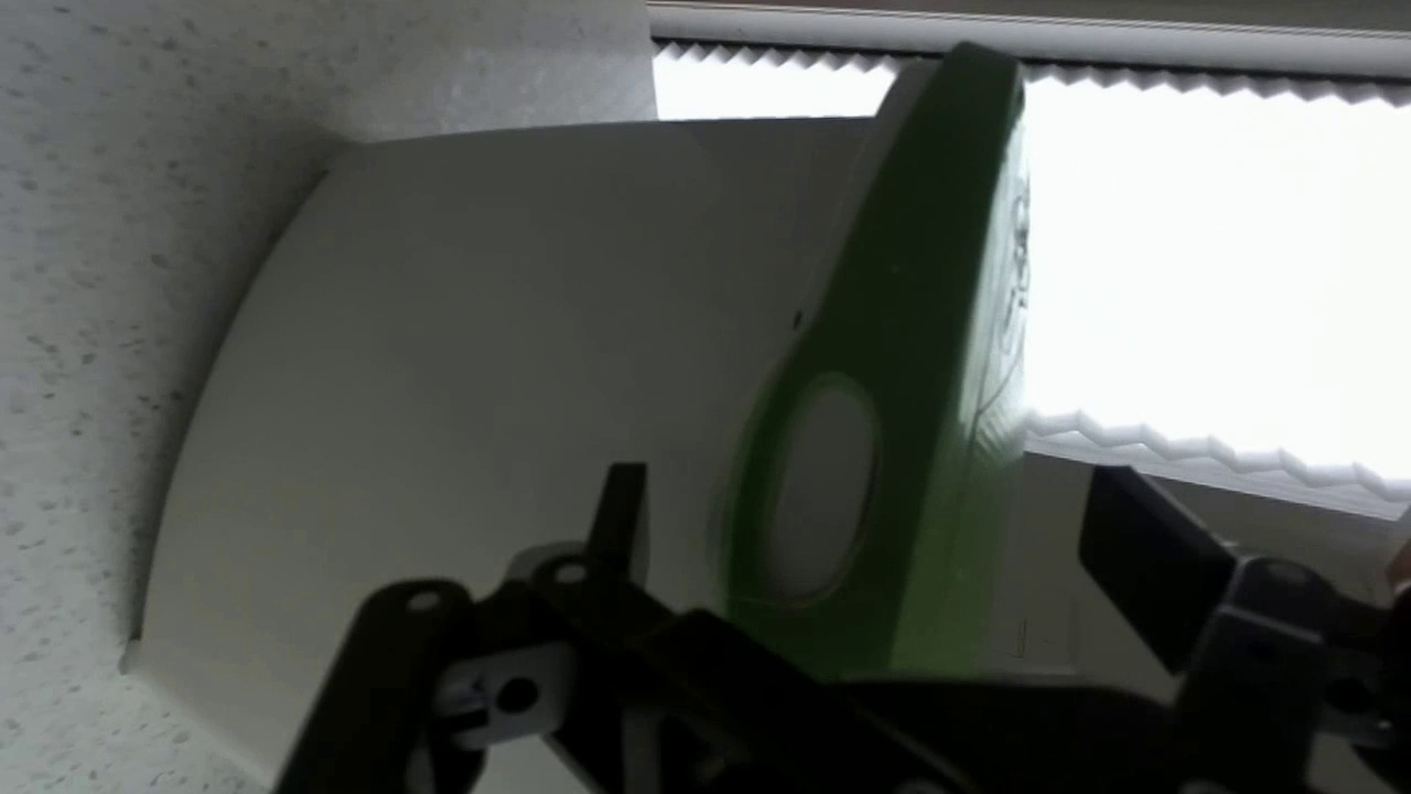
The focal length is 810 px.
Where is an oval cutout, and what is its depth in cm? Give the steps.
Position in the image: (830, 459)
Edges: (797, 600), (848, 390)
Size in the image = sqrt((848 - 797)^2 + (600 - 390)^2) = 216 px
Real size: about 4.2 cm
Distance = focal length * real size / size in the image = 810 * 4.2 / 216 = 15.8 cm
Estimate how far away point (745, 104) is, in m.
1.283
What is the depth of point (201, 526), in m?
0.227
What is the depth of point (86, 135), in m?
0.200
